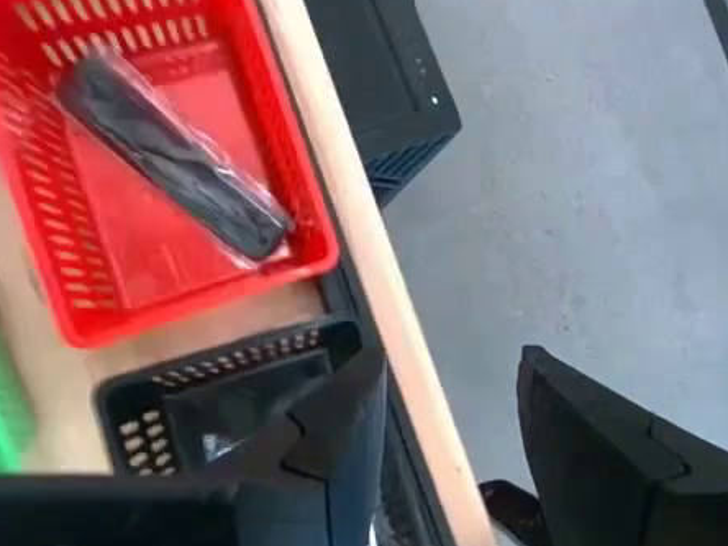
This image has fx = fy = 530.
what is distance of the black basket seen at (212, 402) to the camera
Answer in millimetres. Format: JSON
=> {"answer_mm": 269}
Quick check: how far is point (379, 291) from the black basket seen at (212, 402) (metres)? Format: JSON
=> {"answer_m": 0.10}
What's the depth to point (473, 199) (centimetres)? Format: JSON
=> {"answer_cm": 120}
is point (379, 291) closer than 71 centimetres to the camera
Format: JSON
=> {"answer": true}
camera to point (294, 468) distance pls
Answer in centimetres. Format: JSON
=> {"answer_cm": 6}
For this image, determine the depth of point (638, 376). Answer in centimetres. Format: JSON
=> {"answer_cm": 122}
